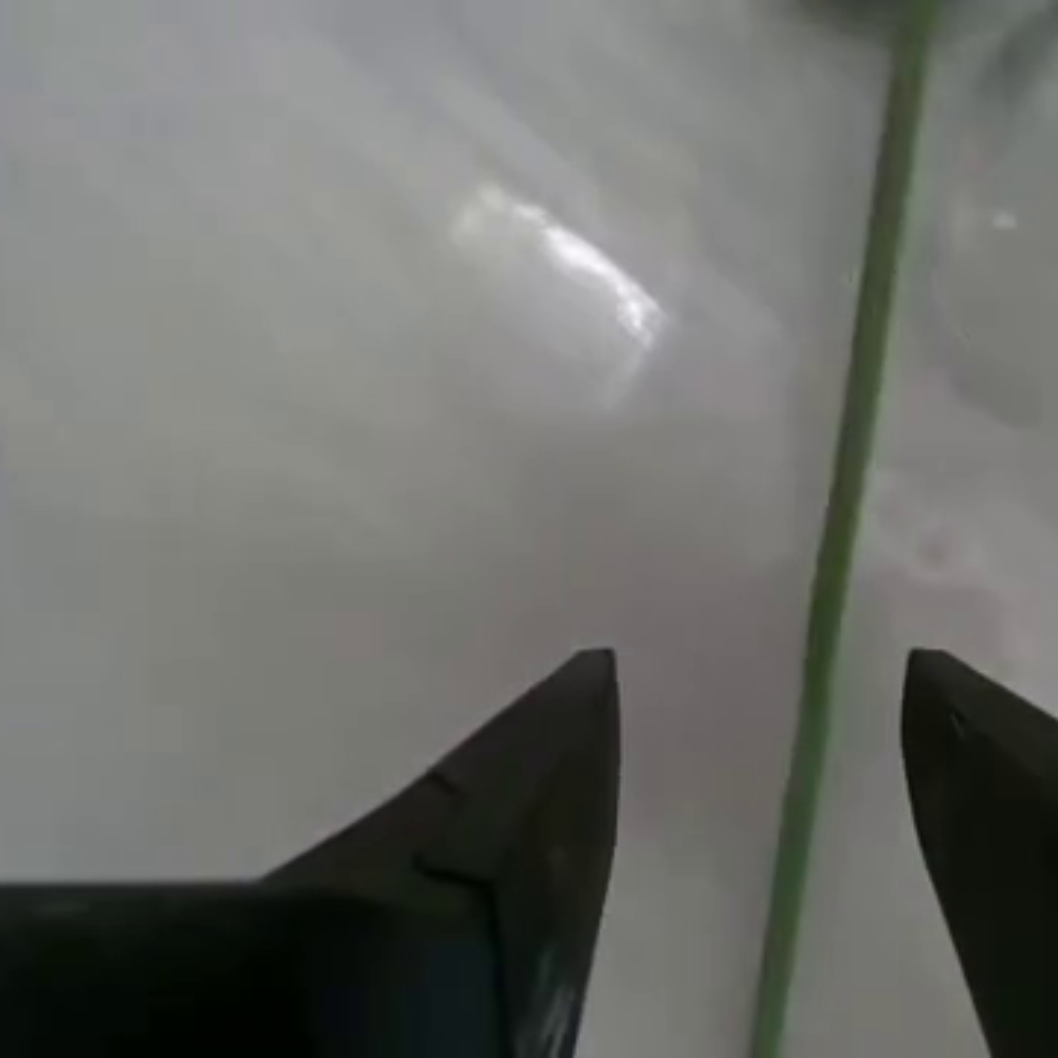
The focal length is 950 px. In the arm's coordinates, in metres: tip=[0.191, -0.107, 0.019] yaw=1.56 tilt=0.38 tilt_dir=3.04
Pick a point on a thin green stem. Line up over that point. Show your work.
Thin green stem: pixel (850, 530)
Where the gripper would land: (756, 684)
Gap right in the picture ≈ 0.012 m
Gap up in the picture ≈ 0.019 m
Picture right, in the arm's axes = (cos(yaw), sin(yaw)) = (cos(1.56), sin(1.56)) = (0.011, 1.000)
Picture up, in the arm's axes = (-sin(yaw), cos(yaw)) = (-1.000, 0.011)
Move = gap right · picture right + gap up · picture up = 0.012 · (0.011, 1.000) + 0.019 · (-1.000, 0.011) = (-0.019, 0.012) m
Goal = tip + move = (0.191, -0.107) + (-0.019, 0.012) = (0.172, -0.095) m
Length of the move = √((-0.019)² + 0.012²) = 0.022 m
Already lined up (within 0.02 m)? 0.022 ≥ 0.02, so no
